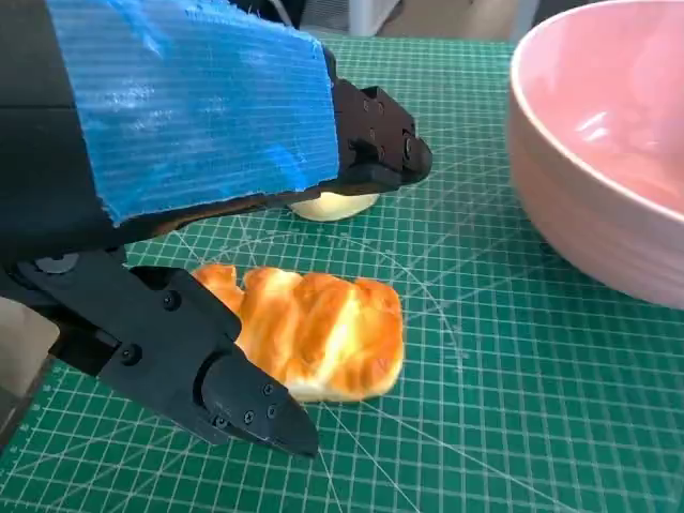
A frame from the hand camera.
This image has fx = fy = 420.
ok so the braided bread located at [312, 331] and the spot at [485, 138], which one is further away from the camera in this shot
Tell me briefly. Looks like the spot at [485, 138].
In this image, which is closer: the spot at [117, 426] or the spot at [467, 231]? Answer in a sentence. The spot at [117, 426] is nearer.
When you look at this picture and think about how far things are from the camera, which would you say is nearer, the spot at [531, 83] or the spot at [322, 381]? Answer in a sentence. The spot at [322, 381] is in front.
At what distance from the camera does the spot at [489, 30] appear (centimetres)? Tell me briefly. Estimated at 148.8 centimeters.
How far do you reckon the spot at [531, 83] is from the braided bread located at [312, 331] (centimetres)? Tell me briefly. 19.0 centimeters or so.
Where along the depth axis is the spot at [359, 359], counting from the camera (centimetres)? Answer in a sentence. It's roughly 18.4 centimeters from the lens.
